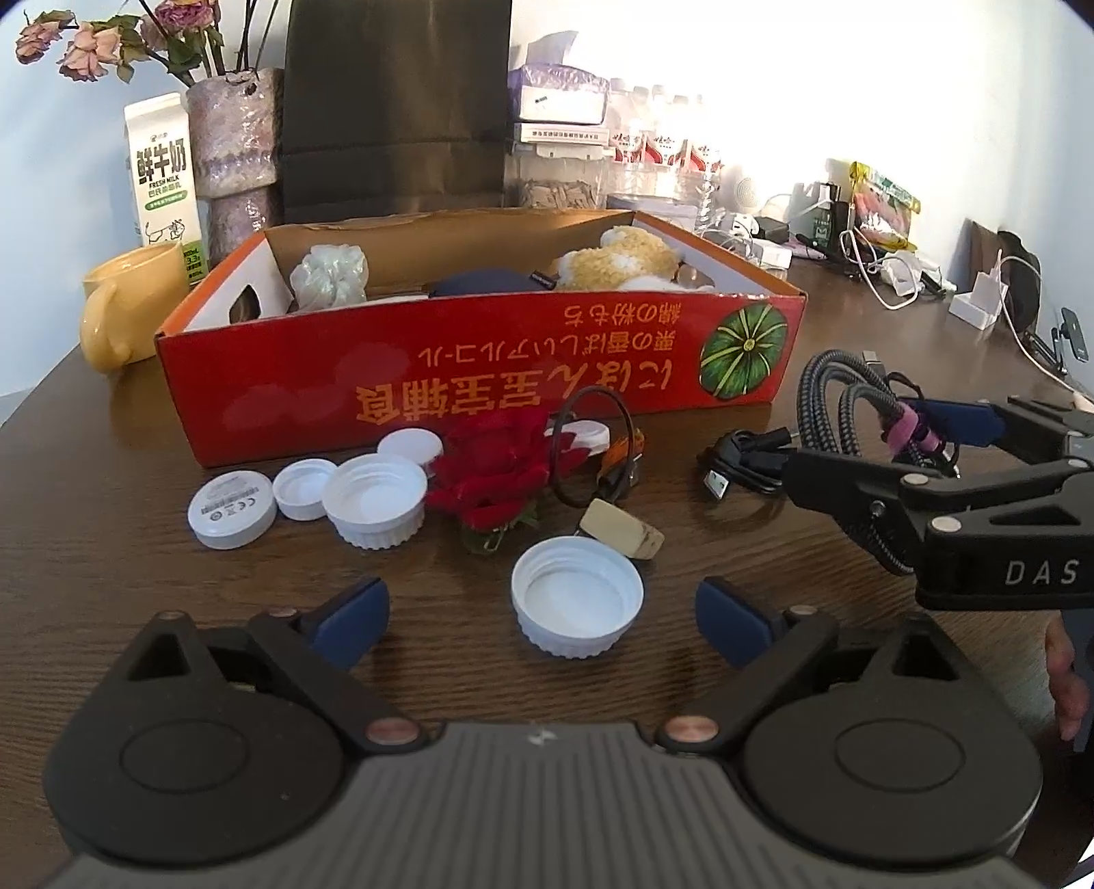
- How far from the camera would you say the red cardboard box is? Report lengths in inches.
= 7.5
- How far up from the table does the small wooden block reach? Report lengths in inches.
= 1.0
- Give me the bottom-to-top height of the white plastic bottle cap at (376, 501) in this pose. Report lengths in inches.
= 0.7
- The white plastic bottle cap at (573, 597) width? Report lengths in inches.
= 1.6
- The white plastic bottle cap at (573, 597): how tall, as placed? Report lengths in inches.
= 0.7
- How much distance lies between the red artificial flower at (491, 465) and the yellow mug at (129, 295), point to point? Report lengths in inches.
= 12.9
